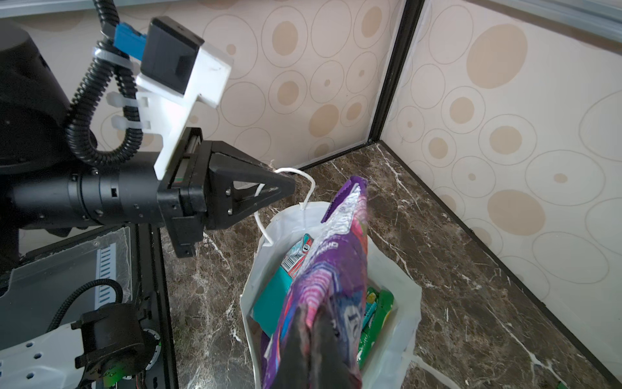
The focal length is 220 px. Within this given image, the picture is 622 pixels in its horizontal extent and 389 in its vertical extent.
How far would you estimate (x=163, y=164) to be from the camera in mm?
153

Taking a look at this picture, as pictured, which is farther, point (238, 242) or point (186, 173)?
point (238, 242)

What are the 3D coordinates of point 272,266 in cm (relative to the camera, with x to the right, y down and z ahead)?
(-5.3, 9.9, 30.8)

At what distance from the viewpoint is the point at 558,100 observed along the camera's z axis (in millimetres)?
376

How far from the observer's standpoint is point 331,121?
2.234 ft

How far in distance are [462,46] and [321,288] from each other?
23.76 inches

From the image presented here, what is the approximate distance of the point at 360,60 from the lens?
57.5 centimetres

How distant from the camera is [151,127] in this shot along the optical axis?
0.509 ft

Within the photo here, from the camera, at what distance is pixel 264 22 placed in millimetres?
416

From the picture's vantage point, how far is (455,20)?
1.537 ft

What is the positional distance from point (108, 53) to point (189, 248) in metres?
0.13

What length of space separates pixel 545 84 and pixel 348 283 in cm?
53.2

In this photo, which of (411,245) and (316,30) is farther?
(411,245)

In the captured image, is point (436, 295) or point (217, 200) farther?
point (436, 295)

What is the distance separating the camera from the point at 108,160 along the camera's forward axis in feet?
0.51

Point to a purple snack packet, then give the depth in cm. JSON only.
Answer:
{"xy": [337, 262], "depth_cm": 10.5}

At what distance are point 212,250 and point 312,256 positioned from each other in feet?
1.59

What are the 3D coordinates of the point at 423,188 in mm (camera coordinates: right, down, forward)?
(338, -9, 651)
